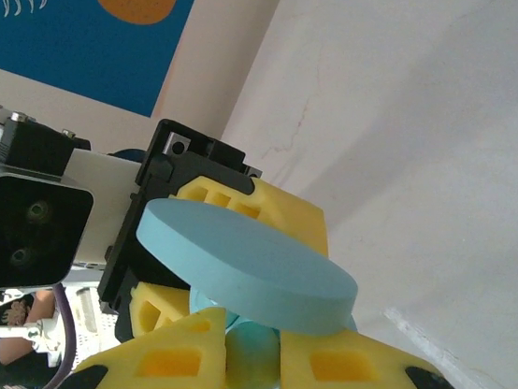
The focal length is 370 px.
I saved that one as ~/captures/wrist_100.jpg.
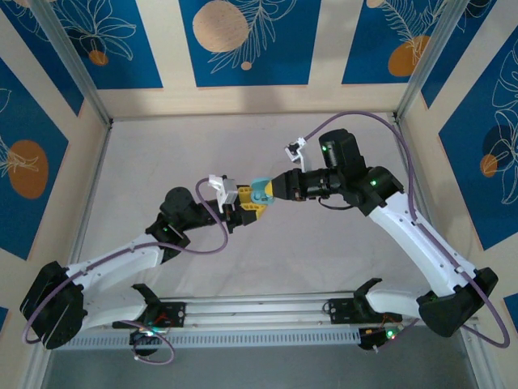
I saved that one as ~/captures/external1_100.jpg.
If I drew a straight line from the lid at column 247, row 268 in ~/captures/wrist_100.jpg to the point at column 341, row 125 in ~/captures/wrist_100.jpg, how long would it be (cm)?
About 45.8 cm.

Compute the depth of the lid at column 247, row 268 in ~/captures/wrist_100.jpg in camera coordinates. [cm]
About 7.1 cm.

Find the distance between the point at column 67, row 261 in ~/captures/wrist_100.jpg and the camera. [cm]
About 13.7 cm.

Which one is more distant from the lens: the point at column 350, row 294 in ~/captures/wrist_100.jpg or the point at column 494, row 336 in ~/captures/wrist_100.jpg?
The point at column 494, row 336 in ~/captures/wrist_100.jpg.

